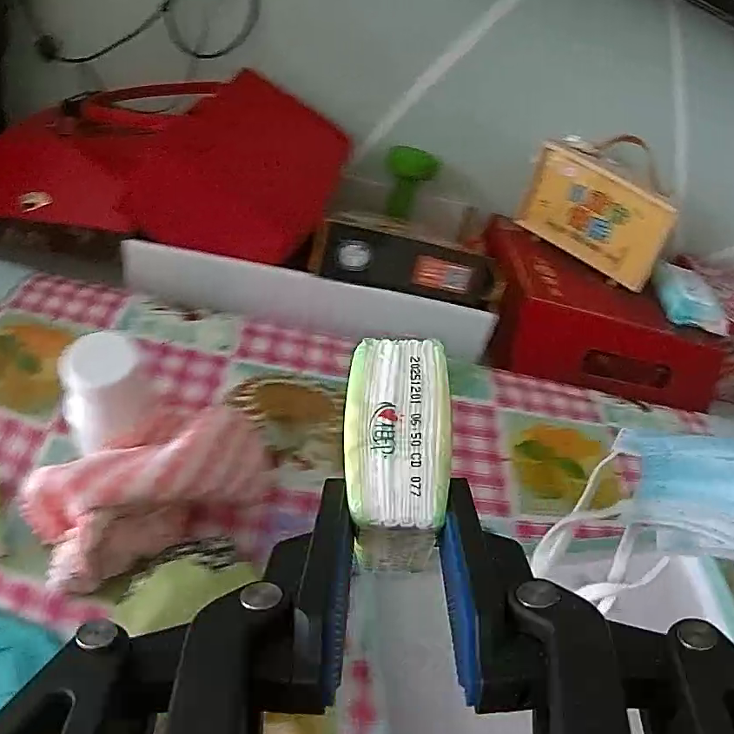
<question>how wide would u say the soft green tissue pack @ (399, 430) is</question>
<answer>22mm</answer>
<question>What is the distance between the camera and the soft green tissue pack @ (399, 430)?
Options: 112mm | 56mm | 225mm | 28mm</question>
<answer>112mm</answer>
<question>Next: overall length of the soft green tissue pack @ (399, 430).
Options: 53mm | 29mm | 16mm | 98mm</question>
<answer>53mm</answer>
